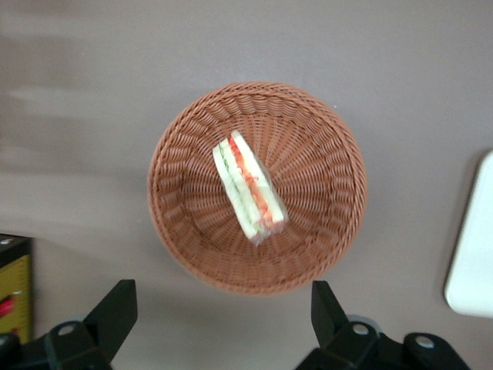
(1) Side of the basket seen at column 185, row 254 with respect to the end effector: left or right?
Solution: Left
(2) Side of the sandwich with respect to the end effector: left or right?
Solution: Right
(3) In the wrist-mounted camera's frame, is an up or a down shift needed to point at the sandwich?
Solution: Up
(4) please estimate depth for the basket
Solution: ~42.7 cm
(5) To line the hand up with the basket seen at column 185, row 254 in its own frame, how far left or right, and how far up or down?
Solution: 7.7 cm to the left / 8.5 cm down
